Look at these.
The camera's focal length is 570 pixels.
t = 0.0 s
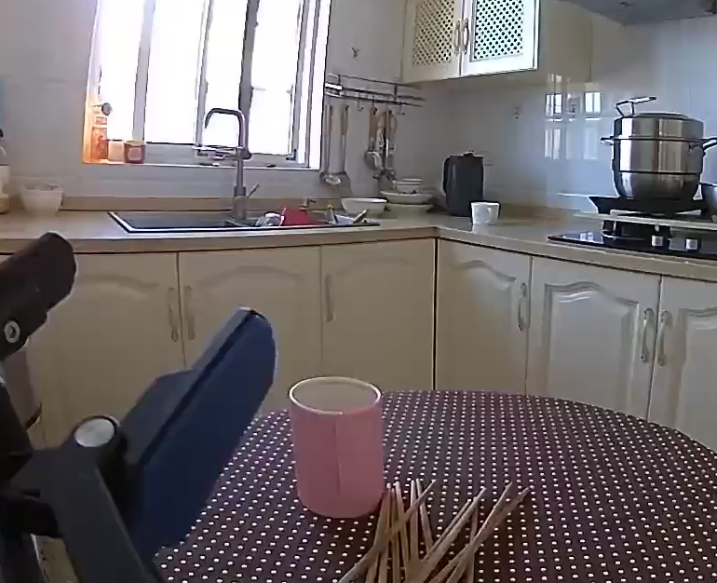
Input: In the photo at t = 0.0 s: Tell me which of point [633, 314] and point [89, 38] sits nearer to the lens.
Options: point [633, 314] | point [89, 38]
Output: point [633, 314]
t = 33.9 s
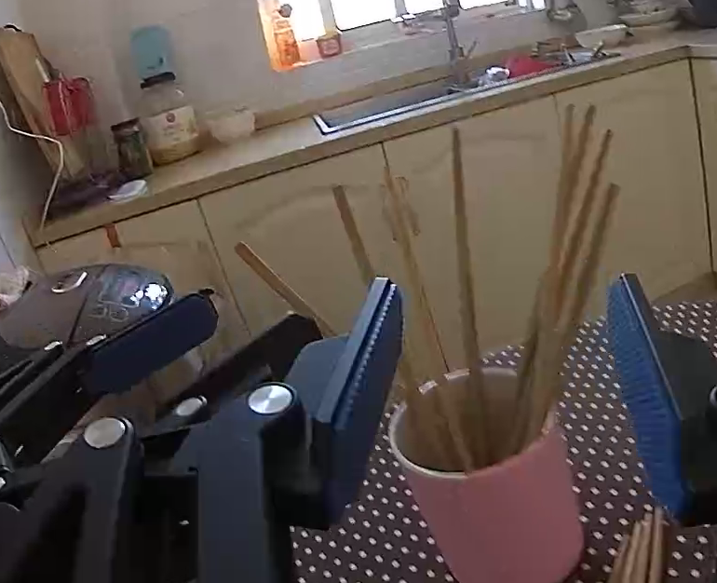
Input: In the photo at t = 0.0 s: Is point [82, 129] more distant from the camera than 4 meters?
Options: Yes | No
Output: No
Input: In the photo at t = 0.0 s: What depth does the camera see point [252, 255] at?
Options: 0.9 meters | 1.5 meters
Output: 1.5 meters
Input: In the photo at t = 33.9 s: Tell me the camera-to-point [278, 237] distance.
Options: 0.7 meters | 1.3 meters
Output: 1.3 meters
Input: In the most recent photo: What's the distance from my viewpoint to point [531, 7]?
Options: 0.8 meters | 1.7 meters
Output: 1.7 meters
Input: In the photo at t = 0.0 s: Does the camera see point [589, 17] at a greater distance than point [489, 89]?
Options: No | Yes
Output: No
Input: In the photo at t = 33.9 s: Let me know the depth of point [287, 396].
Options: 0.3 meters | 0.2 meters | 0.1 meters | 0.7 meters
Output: 0.1 meters
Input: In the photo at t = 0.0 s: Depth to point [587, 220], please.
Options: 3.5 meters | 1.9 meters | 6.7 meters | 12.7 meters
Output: 1.9 meters
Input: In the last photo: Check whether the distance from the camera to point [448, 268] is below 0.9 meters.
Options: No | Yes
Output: No
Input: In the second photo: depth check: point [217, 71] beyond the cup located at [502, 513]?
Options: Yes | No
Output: Yes
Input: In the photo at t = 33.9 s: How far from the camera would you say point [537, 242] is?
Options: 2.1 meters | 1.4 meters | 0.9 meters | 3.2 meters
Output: 1.4 meters
